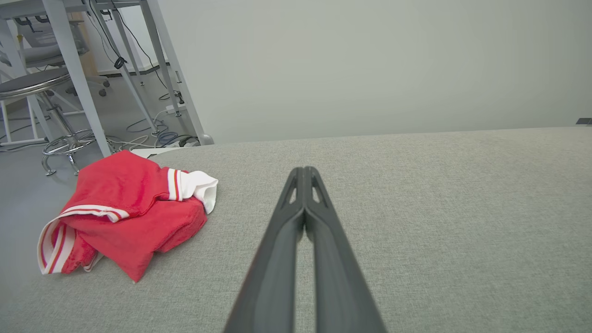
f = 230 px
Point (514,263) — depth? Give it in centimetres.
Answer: 21.7 cm
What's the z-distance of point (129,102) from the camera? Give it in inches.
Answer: 75.2 in
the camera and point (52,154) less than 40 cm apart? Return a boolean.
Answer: False
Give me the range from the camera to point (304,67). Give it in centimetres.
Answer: 59.5 cm
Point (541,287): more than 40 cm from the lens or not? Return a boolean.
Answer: False
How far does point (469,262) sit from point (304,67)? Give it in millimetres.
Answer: 531 mm
